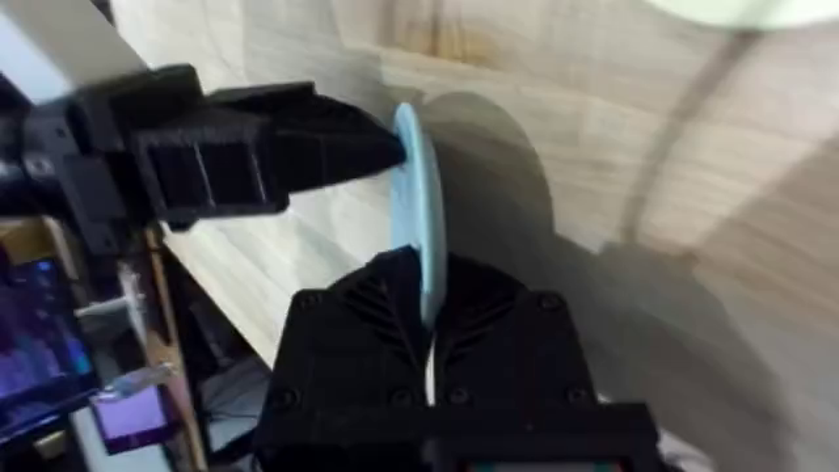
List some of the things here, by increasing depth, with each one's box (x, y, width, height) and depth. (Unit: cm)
1. computer monitor: [0, 258, 100, 198]; 169.9 cm
2. purple screen device: [92, 387, 86, 68]; 176.2 cm

